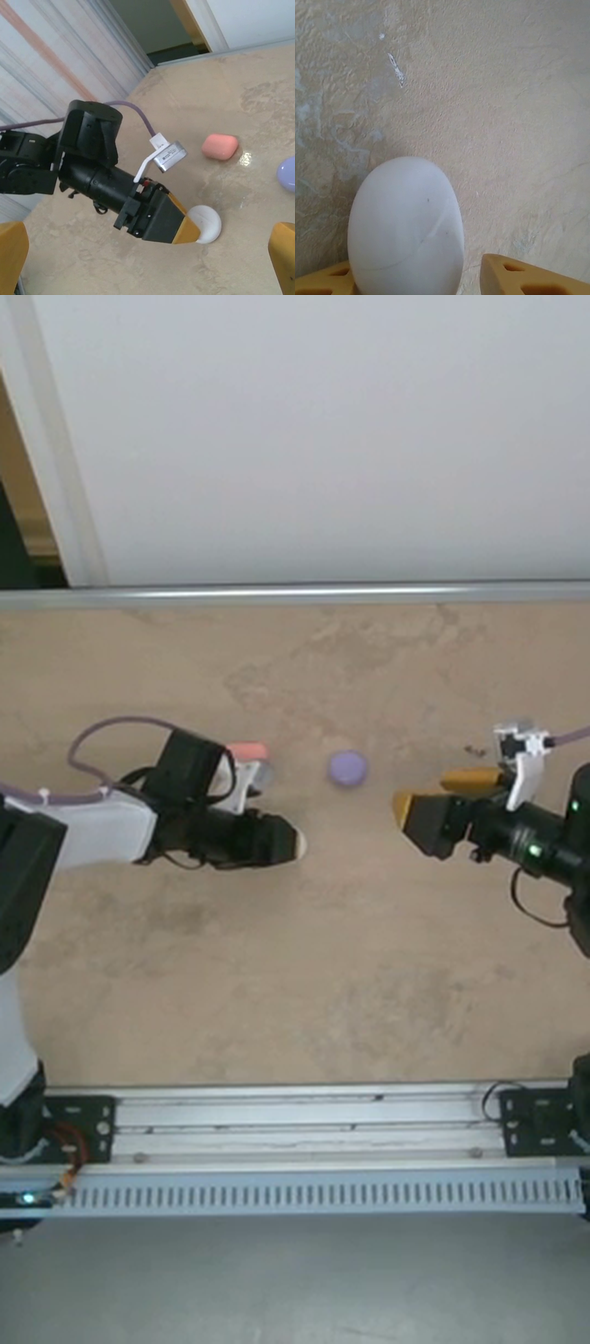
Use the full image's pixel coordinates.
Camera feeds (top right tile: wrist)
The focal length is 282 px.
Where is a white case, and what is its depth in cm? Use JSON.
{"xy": [406, 240], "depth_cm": 6.7}
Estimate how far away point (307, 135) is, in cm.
8.4
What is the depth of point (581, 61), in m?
0.210
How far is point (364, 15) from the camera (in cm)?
9.4
